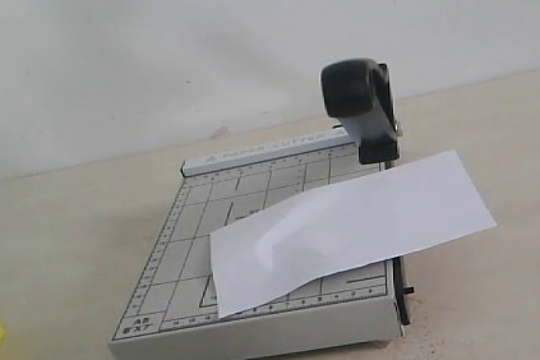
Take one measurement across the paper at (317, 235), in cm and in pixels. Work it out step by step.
Physical size ~ 17.4 cm
Edges: (213, 271), (472, 184)
Size in the image = sqrt((472 - 213)**2 + (271 - 184)**2) = 273 px
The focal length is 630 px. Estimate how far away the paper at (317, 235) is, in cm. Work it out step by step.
Distance from the camera = focal length * physical size / size in the image = 630 * 17.4 / 273 = 40.2 cm
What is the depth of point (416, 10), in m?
0.604
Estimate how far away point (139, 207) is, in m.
0.611
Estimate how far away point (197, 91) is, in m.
0.670
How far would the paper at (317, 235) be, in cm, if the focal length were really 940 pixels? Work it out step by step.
Distance from the camera = focal length * physical size / size in the image = 940 * 17.4 / 273 = 59.9 cm
